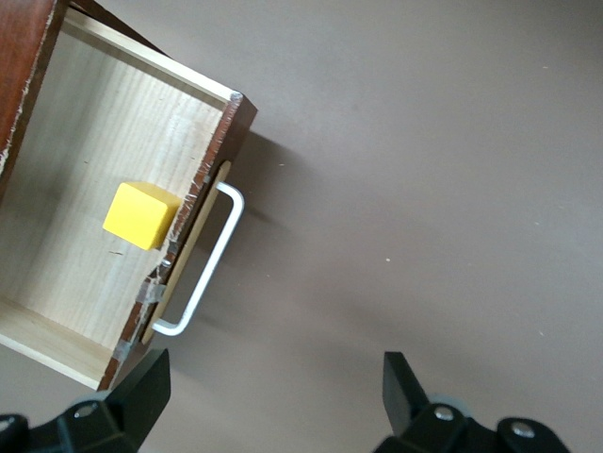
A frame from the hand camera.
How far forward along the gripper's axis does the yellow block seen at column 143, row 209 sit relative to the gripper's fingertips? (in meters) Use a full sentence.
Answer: Along the tool axis, the yellow block seen at column 143, row 209 sits beyond the tool tip by 0.184 meters.
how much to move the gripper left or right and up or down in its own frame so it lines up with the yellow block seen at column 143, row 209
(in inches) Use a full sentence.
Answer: To line the gripper up with the yellow block seen at column 143, row 209 in its own frame, it should move 5.4 inches left and 2.2 inches up.
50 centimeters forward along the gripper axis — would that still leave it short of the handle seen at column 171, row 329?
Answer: no
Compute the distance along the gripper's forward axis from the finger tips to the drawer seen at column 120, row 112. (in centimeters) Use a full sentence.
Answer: Only counting the approach direction, the drawer seen at column 120, row 112 is forward of the fingertip plane by 23.4 centimeters.
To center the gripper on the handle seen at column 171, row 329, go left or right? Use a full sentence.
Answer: From the hand's current position, the handle seen at column 171, row 329 is to the left.
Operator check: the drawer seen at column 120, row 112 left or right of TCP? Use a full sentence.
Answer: To center on the drawer seen at column 120, row 112, the arm must translate left.
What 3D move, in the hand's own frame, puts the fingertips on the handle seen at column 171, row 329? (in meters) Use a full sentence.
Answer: In the gripper's own frame, the offset from the fingertips to the handle seen at column 171, row 329 is 0.123 meters left, 0.067 meters down and 0.201 meters forward.
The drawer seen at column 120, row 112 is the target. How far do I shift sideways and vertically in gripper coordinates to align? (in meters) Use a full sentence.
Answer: To line the gripper up with the drawer seen at column 120, row 112 in its own frame, it should move 0.178 meters left and 0.154 meters up.
